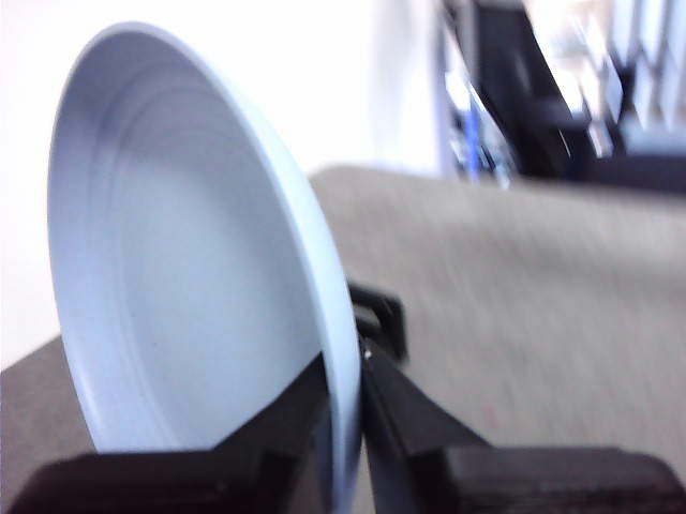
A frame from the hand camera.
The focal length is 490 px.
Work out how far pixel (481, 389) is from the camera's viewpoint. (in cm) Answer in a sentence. Along the camera's viewing axis, pixel (481, 389) is 47.9cm out.
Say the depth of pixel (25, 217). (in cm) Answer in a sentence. Measured from the camera, pixel (25, 217) is 58.8cm away.
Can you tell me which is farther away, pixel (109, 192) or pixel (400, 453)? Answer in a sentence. When pixel (109, 192) and pixel (400, 453) are compared by camera distance, the farther is pixel (109, 192).
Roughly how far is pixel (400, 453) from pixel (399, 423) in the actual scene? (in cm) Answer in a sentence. A string stretched from pixel (400, 453) to pixel (399, 423) would measure 1.0cm.
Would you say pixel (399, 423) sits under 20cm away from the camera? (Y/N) Y
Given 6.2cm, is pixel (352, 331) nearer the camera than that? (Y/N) N
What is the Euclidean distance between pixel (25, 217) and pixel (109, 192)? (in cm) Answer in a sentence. The distance of pixel (25, 217) from pixel (109, 192) is about 47.3cm.
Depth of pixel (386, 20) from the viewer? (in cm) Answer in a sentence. The distance between the camera and pixel (386, 20) comes out to 120.9cm.
